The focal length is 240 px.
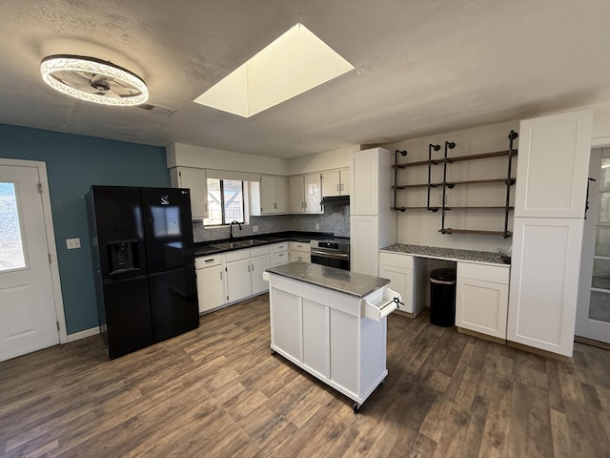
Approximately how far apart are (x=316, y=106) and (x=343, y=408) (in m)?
2.48

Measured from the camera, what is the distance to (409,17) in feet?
3.82

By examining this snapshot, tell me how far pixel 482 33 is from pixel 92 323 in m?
4.57

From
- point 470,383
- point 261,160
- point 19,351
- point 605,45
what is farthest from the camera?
point 261,160

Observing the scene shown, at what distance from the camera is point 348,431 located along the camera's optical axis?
1.64 meters

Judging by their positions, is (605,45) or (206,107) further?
(206,107)

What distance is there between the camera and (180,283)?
2.99 m

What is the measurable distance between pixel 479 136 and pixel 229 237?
3937 millimetres

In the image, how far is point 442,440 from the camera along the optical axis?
1568 mm

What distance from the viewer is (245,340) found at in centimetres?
281

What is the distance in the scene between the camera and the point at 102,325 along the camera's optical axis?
9.14 ft

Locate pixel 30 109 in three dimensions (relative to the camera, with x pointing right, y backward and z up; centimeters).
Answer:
(-239, -213, 104)

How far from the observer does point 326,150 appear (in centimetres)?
410

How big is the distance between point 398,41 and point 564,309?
9.04 feet

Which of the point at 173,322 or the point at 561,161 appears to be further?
the point at 173,322

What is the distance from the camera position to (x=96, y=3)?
1034 millimetres

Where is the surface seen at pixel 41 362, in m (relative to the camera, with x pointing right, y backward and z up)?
(-2.70, -2.51, -1.36)

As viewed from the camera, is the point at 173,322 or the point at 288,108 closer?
the point at 288,108

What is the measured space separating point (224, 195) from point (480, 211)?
3.83 meters

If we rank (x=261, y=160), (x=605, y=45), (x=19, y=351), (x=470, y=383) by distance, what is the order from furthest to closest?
(x=261, y=160) → (x=19, y=351) → (x=470, y=383) → (x=605, y=45)

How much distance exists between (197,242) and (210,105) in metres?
2.37

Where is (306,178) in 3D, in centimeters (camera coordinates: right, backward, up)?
(3, -457, 93)

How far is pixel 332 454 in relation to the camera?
1.49m
